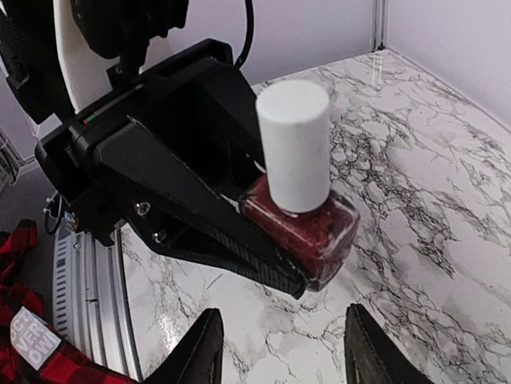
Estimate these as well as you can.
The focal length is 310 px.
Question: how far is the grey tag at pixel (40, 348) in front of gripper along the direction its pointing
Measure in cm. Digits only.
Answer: 6.2

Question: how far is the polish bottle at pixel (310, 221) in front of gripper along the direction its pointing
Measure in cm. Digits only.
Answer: 0.9

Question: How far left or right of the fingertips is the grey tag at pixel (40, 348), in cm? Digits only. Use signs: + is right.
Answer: -27.5

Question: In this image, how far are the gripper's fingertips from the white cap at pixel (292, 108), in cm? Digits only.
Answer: 7.0

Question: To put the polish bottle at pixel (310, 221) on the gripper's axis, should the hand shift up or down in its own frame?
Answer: up

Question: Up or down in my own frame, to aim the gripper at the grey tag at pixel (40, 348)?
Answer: down

